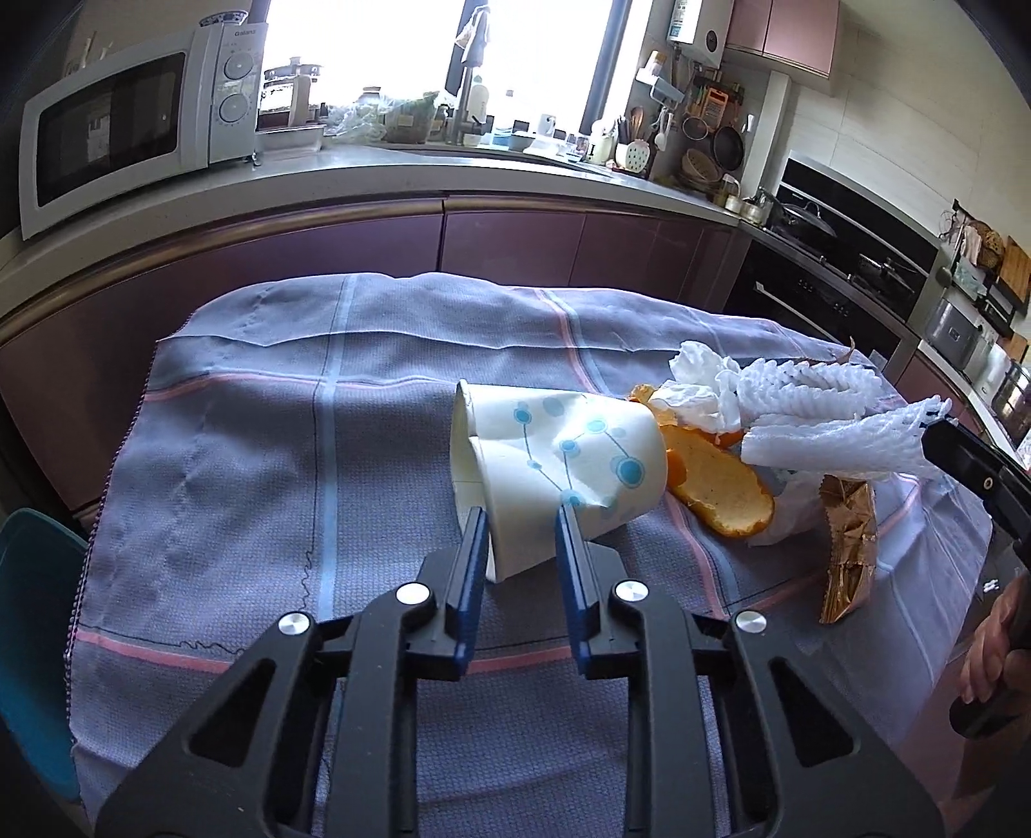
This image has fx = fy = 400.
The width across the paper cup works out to 8.6 centimeters.
